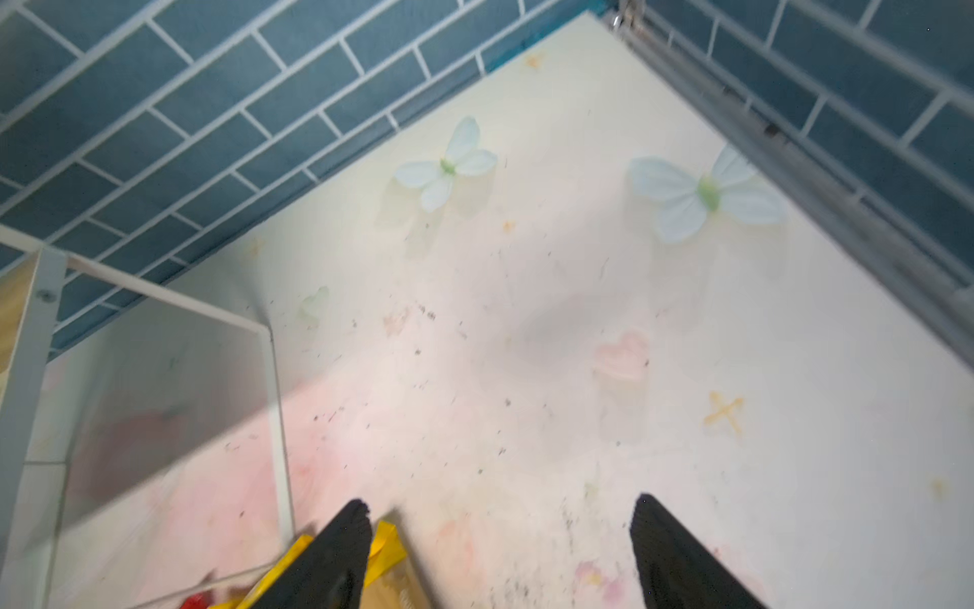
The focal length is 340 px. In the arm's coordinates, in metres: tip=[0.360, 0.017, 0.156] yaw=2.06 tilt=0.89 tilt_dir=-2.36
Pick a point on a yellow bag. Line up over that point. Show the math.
Yellow bag: at (388, 538)
Where the gripper would land: (566, 480)
Gap right in the image ≈ -0.122 m
Gap up in the image ≈ -0.037 m
Image right, in the arm's axes = (cos(yaw), sin(yaw)) = (cos(2.06), sin(2.06)) = (-0.470, 0.883)
Image up, in the arm's axes = (-sin(yaw), cos(yaw)) = (-0.883, -0.470)
Move = gap right × image right + gap up × image up = -0.122 × (-0.470, 0.883) + (-0.037) × (-0.883, -0.470) = (0.090, -0.090) m
New position = tip + move = (0.360, 0.017) + (0.090, -0.090) = (0.450, -0.073) m
Distance to move = √(0.090² + (-0.090)²) = 0.127 m
Already lined up (within 0.02 m)? 0.127 ≥ 0.02, so no
